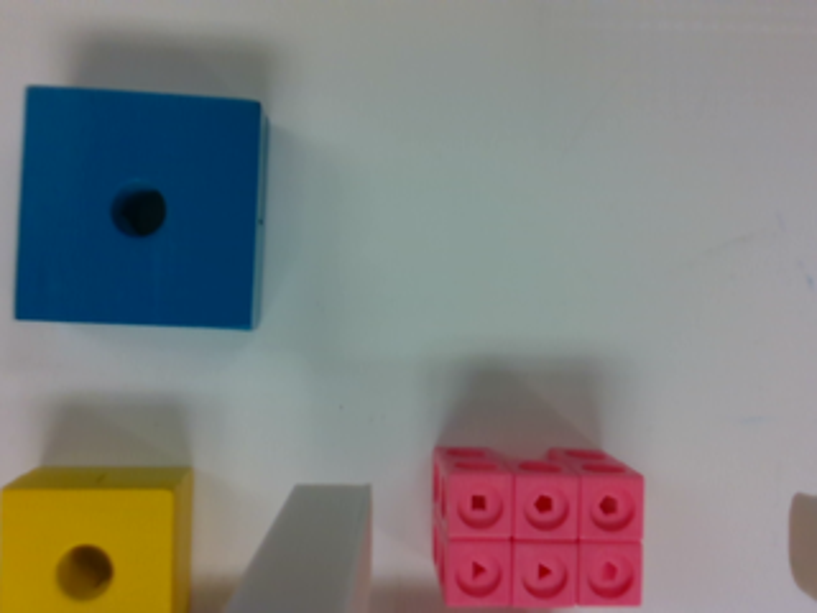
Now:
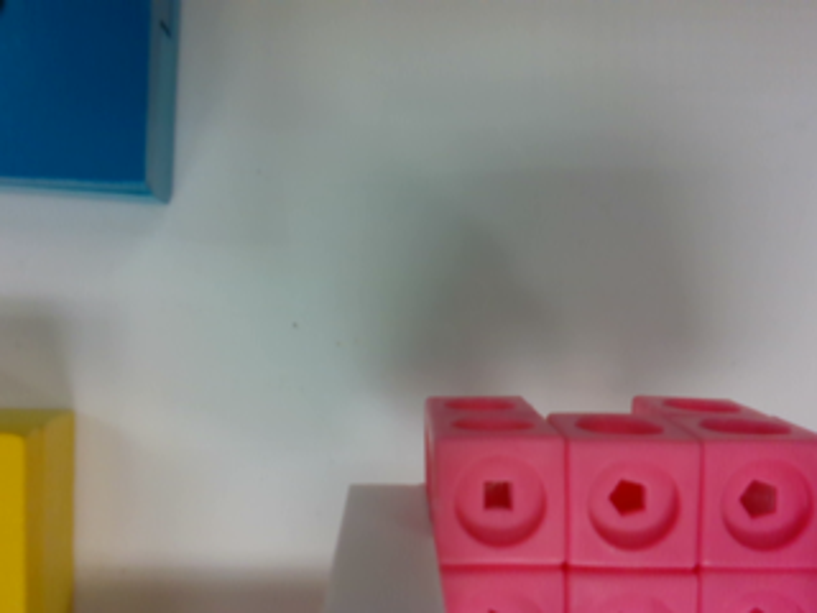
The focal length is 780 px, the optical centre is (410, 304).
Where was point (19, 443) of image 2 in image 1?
[169, 495]
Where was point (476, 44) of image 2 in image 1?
[464, 218]
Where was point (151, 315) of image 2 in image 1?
[245, 403]
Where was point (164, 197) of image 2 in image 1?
[255, 326]
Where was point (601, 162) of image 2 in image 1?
[551, 296]
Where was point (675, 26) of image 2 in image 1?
[602, 203]
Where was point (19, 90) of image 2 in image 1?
[173, 271]
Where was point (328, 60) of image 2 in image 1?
[364, 230]
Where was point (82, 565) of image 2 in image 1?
[196, 574]
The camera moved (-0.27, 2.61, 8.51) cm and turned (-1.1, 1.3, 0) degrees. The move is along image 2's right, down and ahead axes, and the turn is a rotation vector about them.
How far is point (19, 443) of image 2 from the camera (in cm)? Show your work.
Match in image 1: (169, 495)
Lens distortion: small
Without the rotation = (169, 495) rotated by (1.1, -1.3, 0) degrees = (151, 481)
Parallax in x = 151 - 19 = 132 px
Pixels from centre = 151 - 410 = -259 px
Depth = (focal length * move right - pixels from centre * move ahead) / parallax = (780 * (-0.27) - (-259) * 8.51) / 132 = (-210.6 - (-2204.09)) / 132 = 1993.49 / 132 = 15.1 cm
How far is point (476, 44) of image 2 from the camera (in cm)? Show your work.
Match in image 1: (464, 218)
Lens distortion: small
Without the rotation = (464, 218) rotated by (1.1, -1.3, 0) degrees = (446, 203)
Parallax in y = 203 - 44 = 159 px
Pixels from centre = 203 - 304 = -101 px
Depth = (focal length * move down - pixels from centre * move ahead) / parallax = (780 * 2.61 - (-101) * 8.51) / 159 = (2035.8 - (-859.51)) / 159 = 2895.31 / 159 = 18.2 cm
